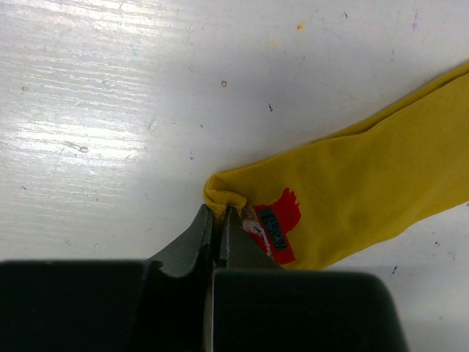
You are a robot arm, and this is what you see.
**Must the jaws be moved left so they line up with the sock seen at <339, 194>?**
no

